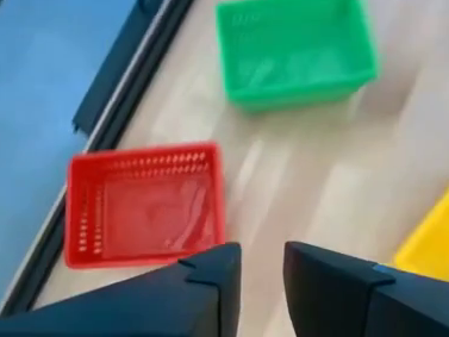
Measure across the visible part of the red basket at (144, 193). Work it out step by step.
Real span ≈ 11.9 cm
Edge pixels: (138, 150), (147, 263)
Span in pixels = √((147 − 138)² + (263 − 150)²) = 113 px
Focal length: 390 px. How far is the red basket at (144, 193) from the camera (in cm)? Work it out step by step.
Distance from the camera = focal length × real span / span in pixels = 390 × 11.9 / 113 = 41.1 cm
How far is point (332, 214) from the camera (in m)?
0.41
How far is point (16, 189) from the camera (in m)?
1.42
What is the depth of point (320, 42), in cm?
45.6
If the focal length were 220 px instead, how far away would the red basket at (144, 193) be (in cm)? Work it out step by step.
Distance from the camera = focal length × real span / span in pixels = 220 × 11.9 / 113 = 23.2 cm
